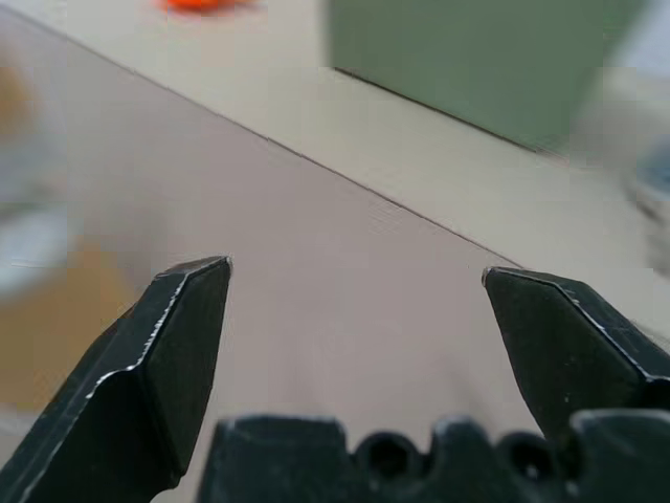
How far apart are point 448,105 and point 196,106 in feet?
0.715

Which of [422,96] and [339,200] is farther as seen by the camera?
[422,96]

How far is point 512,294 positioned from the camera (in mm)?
90

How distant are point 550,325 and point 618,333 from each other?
13mm

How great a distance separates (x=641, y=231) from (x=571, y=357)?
0.277 metres

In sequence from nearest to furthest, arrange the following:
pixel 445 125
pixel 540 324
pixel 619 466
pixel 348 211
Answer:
pixel 619 466 → pixel 540 324 → pixel 348 211 → pixel 445 125

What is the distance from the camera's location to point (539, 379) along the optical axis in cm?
7.9

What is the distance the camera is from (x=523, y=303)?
0.085 meters

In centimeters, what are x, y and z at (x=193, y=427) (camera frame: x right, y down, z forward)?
(-2.4, 3.1, 7.1)

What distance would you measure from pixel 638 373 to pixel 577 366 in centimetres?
1.1

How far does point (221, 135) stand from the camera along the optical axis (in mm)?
329

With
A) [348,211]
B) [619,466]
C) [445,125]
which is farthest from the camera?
[445,125]

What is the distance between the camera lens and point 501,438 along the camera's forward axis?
0.053 meters

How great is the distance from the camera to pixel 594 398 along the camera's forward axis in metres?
0.065

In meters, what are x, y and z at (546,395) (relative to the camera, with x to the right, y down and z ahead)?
(0.041, 0.027, 0.077)

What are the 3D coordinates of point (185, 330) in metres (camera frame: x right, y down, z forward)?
(-0.024, 0.014, 0.069)

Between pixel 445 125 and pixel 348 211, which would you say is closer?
pixel 348 211

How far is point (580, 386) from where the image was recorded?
67 mm

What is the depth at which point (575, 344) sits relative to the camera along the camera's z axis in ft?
0.226

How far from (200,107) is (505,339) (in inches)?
13.17

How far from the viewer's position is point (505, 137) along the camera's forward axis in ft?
1.170

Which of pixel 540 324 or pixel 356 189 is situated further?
pixel 356 189

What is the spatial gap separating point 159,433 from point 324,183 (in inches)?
9.72
